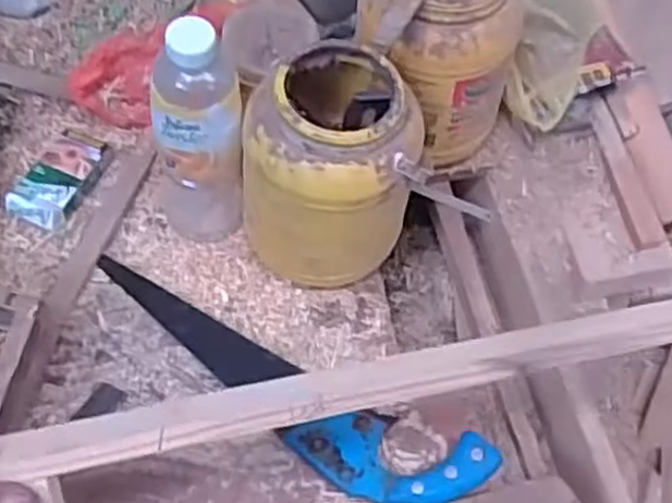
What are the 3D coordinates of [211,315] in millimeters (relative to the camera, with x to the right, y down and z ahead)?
(-119, 61, 814)

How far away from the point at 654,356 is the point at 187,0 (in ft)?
2.672

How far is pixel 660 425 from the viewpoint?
47.54 inches

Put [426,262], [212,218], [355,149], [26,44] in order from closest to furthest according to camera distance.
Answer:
[355,149], [212,218], [26,44], [426,262]

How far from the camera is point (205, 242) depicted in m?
0.852

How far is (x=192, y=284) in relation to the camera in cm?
83.2

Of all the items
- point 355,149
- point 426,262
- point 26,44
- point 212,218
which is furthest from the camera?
point 426,262

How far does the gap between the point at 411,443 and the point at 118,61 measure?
0.476 m

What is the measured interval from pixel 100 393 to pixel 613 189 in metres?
0.556

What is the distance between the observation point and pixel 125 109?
0.907m

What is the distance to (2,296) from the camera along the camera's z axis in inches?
27.83

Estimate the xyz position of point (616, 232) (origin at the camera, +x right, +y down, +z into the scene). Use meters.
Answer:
(0.292, -0.020, 0.876)

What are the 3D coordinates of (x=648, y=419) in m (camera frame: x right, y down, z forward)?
(0.452, 0.243, 1.216)

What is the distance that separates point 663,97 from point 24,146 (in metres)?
0.696

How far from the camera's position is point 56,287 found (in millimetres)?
825

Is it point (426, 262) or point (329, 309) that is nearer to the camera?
point (329, 309)

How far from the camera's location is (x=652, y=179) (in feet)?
3.004

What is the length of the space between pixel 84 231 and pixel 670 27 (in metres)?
0.686

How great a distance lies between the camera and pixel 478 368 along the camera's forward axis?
16.79 inches

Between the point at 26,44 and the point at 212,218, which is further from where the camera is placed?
the point at 26,44

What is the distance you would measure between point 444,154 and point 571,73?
152 millimetres

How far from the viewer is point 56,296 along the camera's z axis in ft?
2.683
